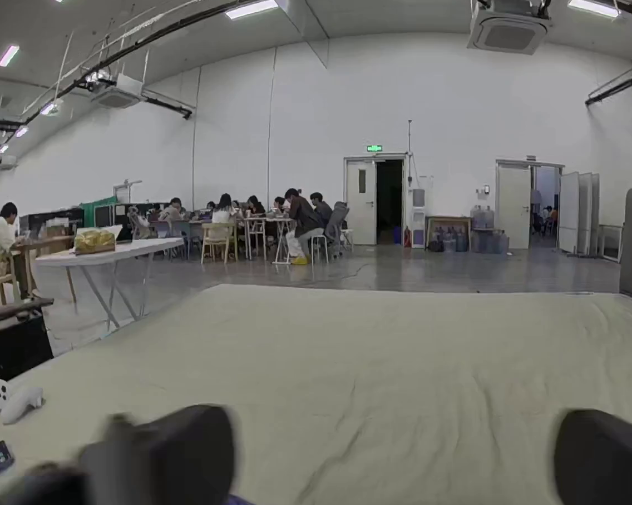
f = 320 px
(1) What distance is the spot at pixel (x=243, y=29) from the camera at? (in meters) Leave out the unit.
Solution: 6.44
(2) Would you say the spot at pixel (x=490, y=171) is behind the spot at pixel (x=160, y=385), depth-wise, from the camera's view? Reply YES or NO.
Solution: YES.
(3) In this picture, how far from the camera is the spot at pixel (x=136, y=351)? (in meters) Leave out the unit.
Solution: 0.80
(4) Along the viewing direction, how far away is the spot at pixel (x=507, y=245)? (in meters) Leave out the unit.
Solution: 5.67
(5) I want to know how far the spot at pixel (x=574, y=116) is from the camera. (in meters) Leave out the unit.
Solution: 5.38
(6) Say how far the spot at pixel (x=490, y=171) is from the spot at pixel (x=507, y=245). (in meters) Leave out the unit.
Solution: 1.87
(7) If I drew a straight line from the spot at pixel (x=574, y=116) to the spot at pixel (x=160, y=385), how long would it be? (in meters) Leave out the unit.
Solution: 8.79
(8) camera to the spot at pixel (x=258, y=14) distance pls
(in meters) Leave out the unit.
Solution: 5.88
